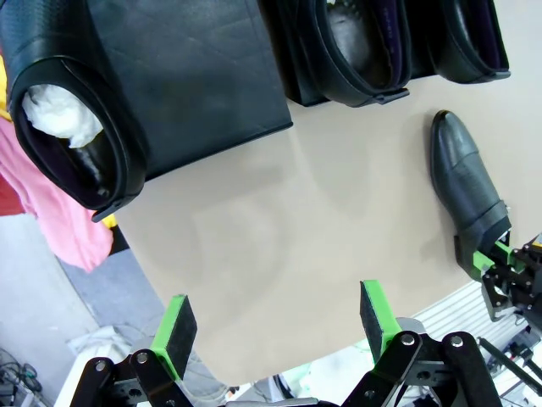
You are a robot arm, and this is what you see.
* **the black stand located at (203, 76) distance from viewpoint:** 248 millimetres
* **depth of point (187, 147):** 278 millimetres
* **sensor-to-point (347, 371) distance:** 566 millimetres
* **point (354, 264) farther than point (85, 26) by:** 244 millimetres
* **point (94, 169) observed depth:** 224 millimetres
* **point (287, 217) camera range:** 382 millimetres
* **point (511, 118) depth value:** 386 millimetres
